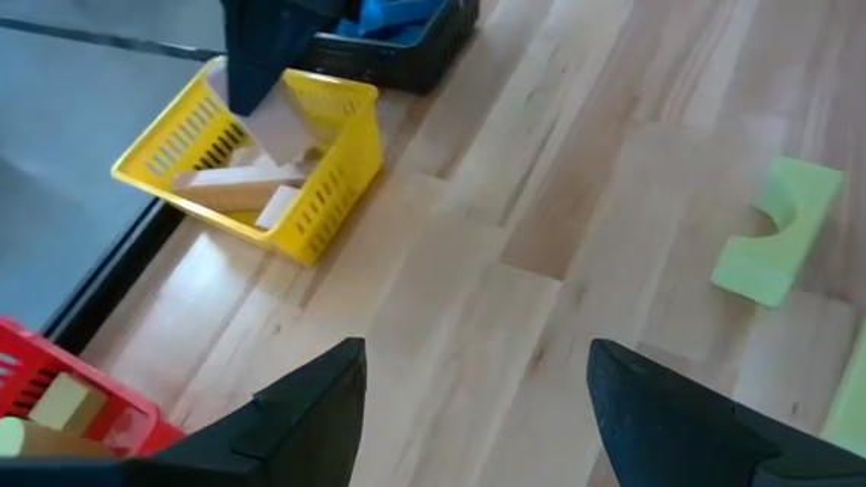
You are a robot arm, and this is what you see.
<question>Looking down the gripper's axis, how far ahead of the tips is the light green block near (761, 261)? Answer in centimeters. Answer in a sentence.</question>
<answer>The along-axis distance from the fingertips to the light green block near (761, 261) works out to 10.3 centimeters.</answer>
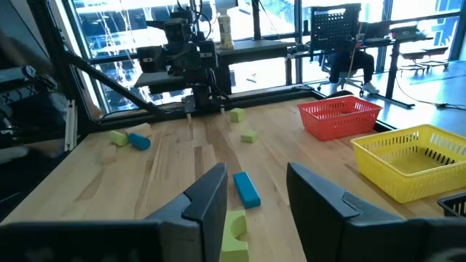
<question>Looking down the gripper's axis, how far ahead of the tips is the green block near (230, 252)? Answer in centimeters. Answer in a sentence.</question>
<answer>The along-axis distance from the fingertips to the green block near (230, 252) works out to 9.3 centimeters.</answer>
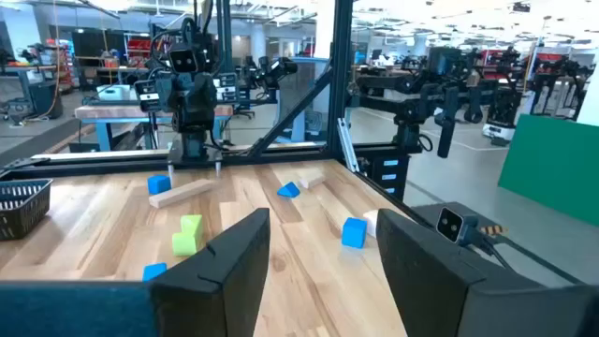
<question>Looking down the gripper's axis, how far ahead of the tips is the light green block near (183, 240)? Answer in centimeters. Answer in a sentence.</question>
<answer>The along-axis distance from the fingertips to the light green block near (183, 240) works out to 25.2 centimeters.</answer>
